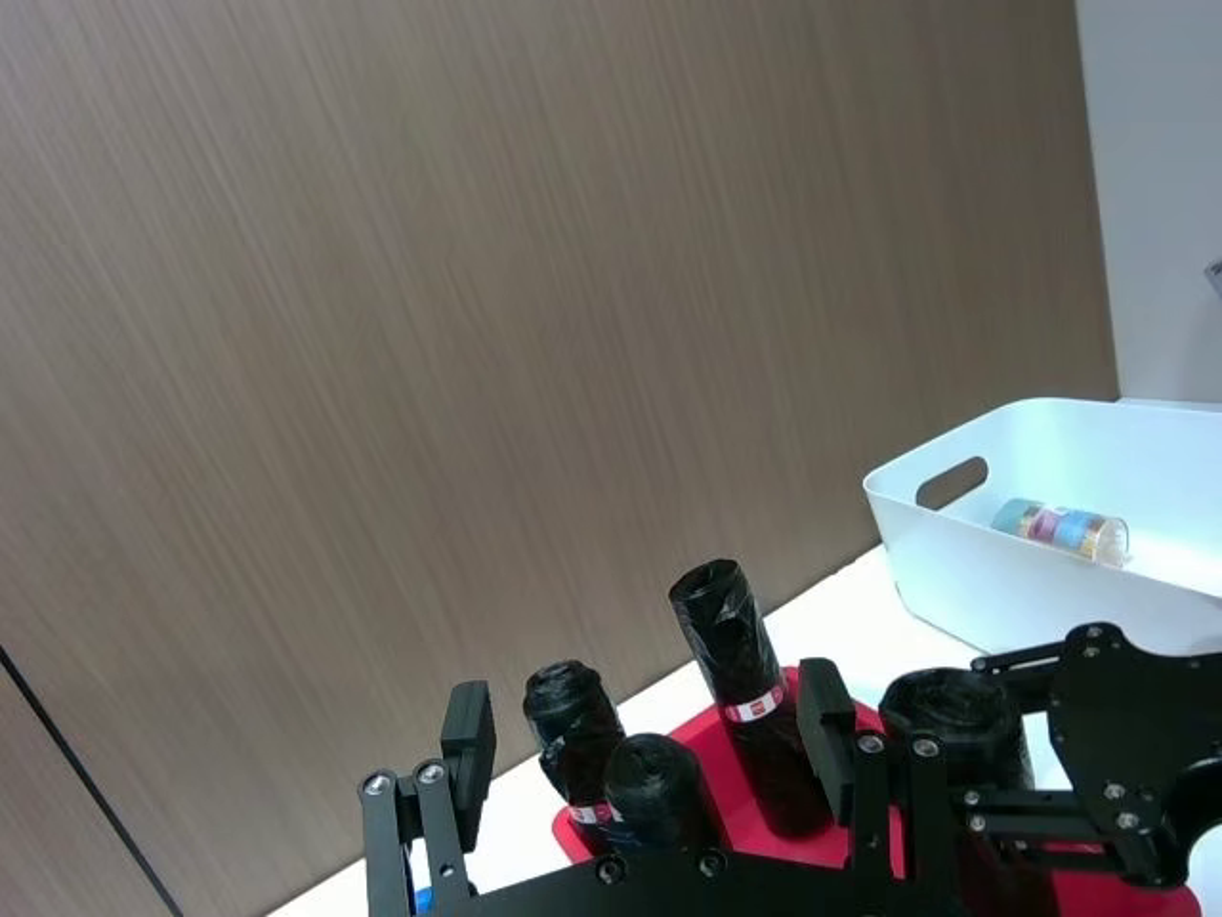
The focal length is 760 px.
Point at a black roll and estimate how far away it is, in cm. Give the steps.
Location: (659, 797)
Opposite edges: (606, 794), (707, 789)
Apparent size = √((707 - 606)² + (794 - 789)²) = 101 px
Real size ≈ 3.9 cm
Distance = focal length · real size / apparent size = 760 · 3.9 / 101 = 29.3 cm
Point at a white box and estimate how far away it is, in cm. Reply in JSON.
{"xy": [1138, 463], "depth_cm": 56.6}
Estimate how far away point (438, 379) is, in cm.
51.7
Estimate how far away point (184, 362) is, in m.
0.451
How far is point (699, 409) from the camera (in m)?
0.609
